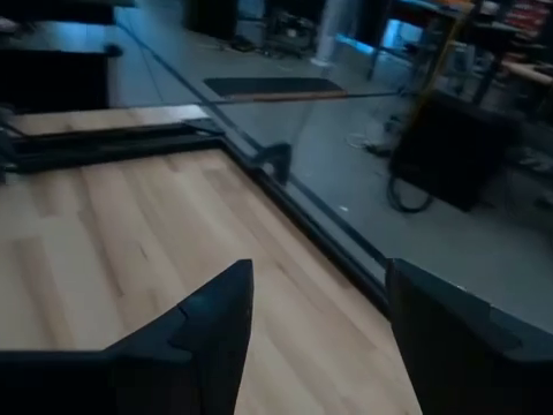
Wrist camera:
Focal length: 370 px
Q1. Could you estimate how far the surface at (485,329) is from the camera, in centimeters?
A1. It's 6.3 centimeters away.

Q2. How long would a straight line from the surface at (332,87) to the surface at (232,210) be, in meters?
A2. About 3.549 meters apart.

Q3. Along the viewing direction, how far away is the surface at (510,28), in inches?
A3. Depth: 93.6 inches.

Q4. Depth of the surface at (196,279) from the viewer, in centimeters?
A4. That's 41.6 centimeters.

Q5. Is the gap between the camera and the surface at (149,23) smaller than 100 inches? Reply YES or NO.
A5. NO

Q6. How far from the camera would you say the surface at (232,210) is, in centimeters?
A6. I'd estimate 53.0 centimeters.

